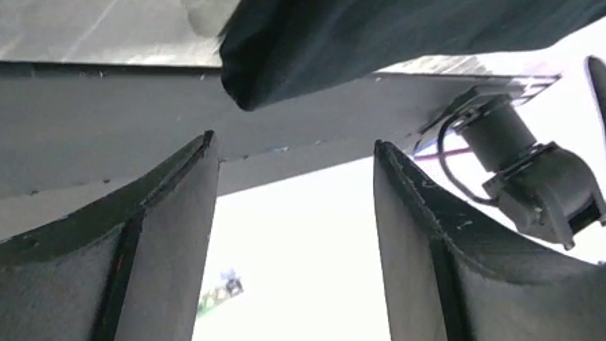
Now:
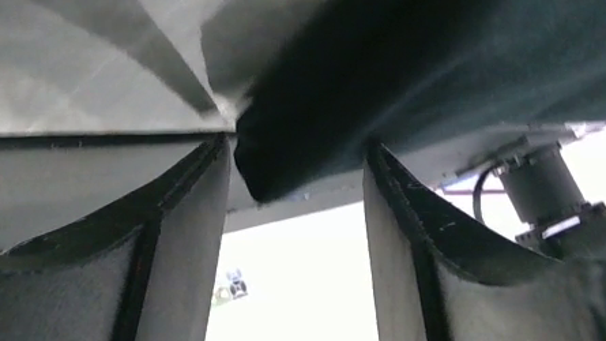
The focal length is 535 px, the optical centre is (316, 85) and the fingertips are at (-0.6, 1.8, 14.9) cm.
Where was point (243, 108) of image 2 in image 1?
[223, 39]
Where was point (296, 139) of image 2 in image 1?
[268, 57]
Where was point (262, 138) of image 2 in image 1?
[243, 61]
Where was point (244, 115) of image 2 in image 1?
[225, 47]
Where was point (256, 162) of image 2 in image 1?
[241, 82]
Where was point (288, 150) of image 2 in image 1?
[263, 67]
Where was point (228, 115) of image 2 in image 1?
[211, 49]
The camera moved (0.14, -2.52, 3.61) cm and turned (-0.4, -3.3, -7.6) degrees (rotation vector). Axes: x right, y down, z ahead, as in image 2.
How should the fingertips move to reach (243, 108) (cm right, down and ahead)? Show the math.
Match in image 1: (223, 39)
Lens distortion: small
With the camera's turn undone = (223, 39) rotated by (0.4, 3.3, 7.6) degrees = (261, 26)
Shift in y = 26 - 108 = -82 px
Pixels from centre = 26 - 85 = -59 px
Depth = (focal length * move down - pixels from centre * move ahead) / shift = (535 * (-2.52) - (-59) * 3.61) / (-82) = (-1348.2 - (-212.99)) / (-82) = -1135.21 / (-82) = 13.8 cm
Right of the camera = (x - centre x) * depth / focal length = (243 - 316) * 13.8 / 535 = -1.9 cm
Down from the camera = (y - centre y) * depth / focal length = (108 - 85) * 13.8 / 535 = 0.6 cm
From the fingertips = (right, down, depth) - fingertips = (-1.9, 0.6, 13.8) - (-0.6, 1.8, 14.9) = (-1.3, -1.2, -1.1) cm
Between the fingers? maybe
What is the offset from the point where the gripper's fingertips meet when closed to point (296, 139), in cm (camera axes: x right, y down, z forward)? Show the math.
Match in image 1: (268, 57)
Lens distortion: small
With the camera's turn undone = (268, 57) rotated by (0.4, 3.3, 7.6) degrees = (303, 49)
Shift in y = 49 - 139 = -90 px
Pixels from centre = 49 - 85 = -36 px
Depth = (focal length * move down - pixels from centre * move ahead) / shift = (535 * (-2.52) - (-36) * 3.61) / (-90) = (-1348.2 - (-129.96)) / (-90) = -1218.24 / (-90) = 13.5 cm
Right of the camera = (x - centre x) * depth / focal length = (296 - 316) * 13.5 / 535 = -0.5 cm
Down from the camera = (y - centre y) * depth / focal length = (139 - 85) * 13.5 / 535 = 1.4 cm
From the fingertips = (right, down, depth) - fingertips = (-0.5, 1.4, 13.5) - (-0.6, 1.8, 14.9) = (0.1, -0.4, -1.4) cm
Between the fingers? maybe
